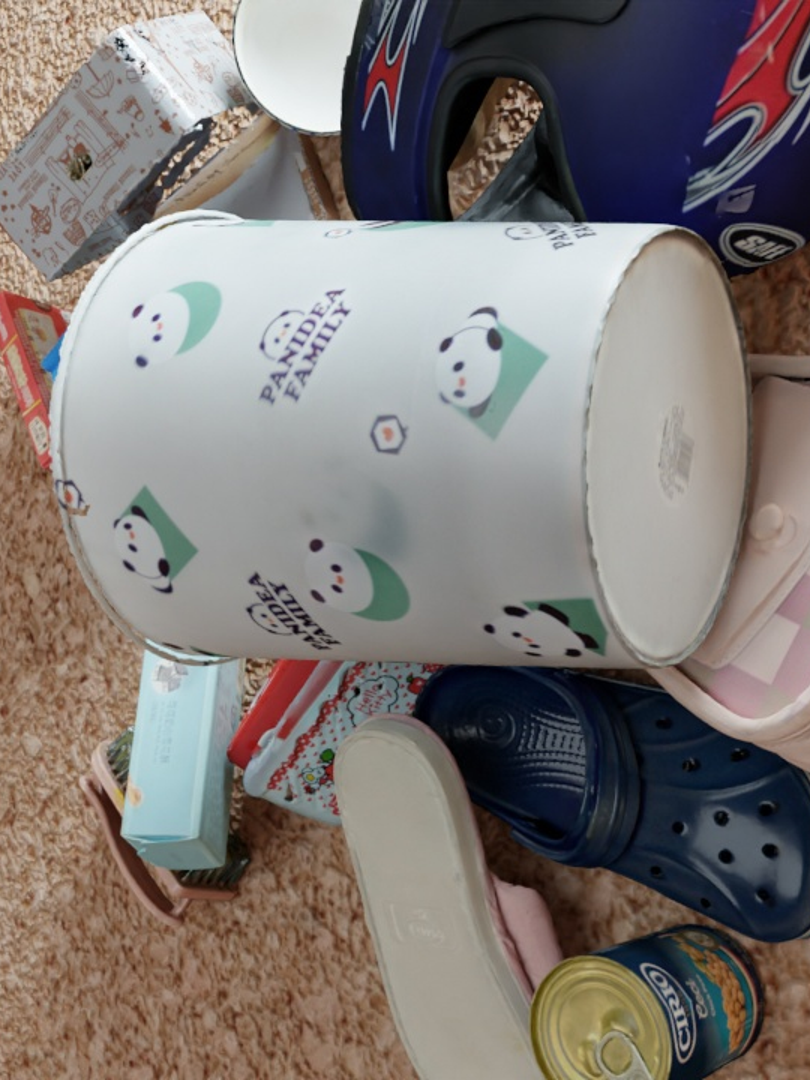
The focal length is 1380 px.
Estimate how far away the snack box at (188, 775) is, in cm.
88.3
